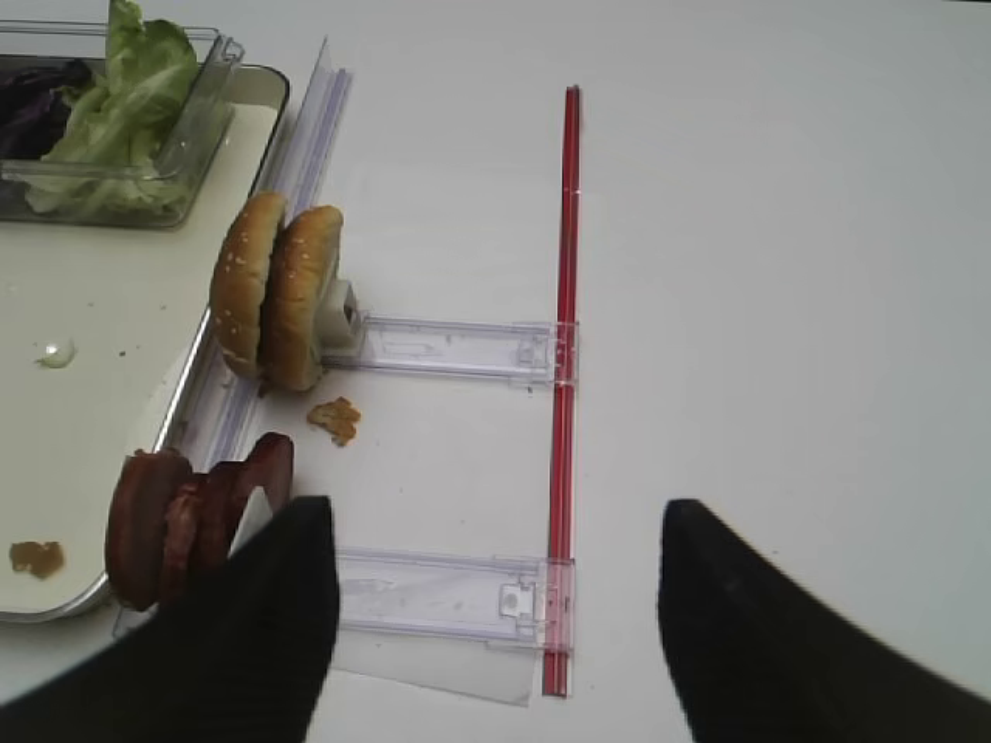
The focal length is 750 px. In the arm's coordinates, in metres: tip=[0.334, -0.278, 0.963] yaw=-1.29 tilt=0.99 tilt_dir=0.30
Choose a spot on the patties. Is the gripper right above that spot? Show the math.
Patties: pixel (172, 519)
Going straight down, the gripper lands at: (510, 732)
Gap right in the image: about -0.108 m
Gap up in the image: about 0.054 m
Image right, in the arm's axes = (cos(yaw), sin(yaw)) = (cos(-1.29), sin(-1.29)) = (0.277, -0.961)
Image up, in the arm's axes = (-sin(yaw), cos(yaw)) = (0.961, 0.277)
Move = gap right * image right + gap up * image up = -0.108 * (0.277, -0.961) + 0.054 * (0.961, 0.277) = (0.022, 0.119) m
Target = tip + move = (0.334, -0.278) + (0.022, 0.119) = (0.356, -0.159) m
Length of the move = sqrt(0.022^2 + 0.119^2) = 0.121 m
Lined up (within 0.02 m)? 0.121 >= 0.02, so no
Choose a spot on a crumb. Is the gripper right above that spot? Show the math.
Crumb: pixel (333, 418)
Going straight down, the gripper lands at: (510, 732)
Gap right in the image: about -0.076 m
Gap up in the image: about 0.121 m
Image right, in the arm's axes = (cos(yaw), sin(yaw)) = (cos(-1.29), sin(-1.29)) = (0.277, -0.961)
Image up, in the arm's axes = (-sin(yaw), cos(yaw)) = (0.961, 0.277)
Move = gap right * image right + gap up * image up = -0.076 * (0.277, -0.961) + 0.121 * (0.961, 0.277) = (0.095, 0.107) m
Target = tip + move = (0.334, -0.278) + (0.095, 0.107) = (0.429, -0.171) m
Length of the move = sqrt(0.095^2 + 0.107^2) = 0.143 m
Lined up (within 0.02 m)? 0.143 >= 0.02, so no
